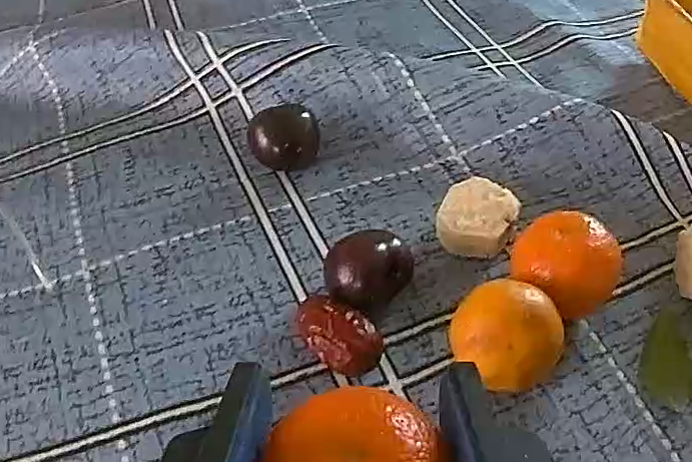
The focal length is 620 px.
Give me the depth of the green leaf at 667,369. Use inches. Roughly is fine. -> approx. 7in
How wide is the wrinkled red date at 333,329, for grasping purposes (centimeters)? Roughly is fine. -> approx. 2cm
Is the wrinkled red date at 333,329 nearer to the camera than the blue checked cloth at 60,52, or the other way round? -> the wrinkled red date
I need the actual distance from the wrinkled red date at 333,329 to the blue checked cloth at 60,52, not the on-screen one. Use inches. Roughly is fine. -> approx. 8in
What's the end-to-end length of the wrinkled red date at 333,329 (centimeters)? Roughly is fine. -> approx. 3cm
